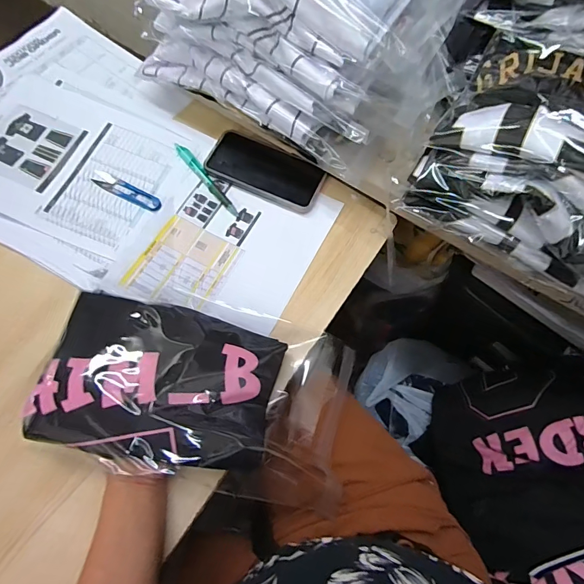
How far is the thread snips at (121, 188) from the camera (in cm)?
54.8
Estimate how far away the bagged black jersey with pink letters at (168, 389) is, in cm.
46.1
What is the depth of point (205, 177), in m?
0.56
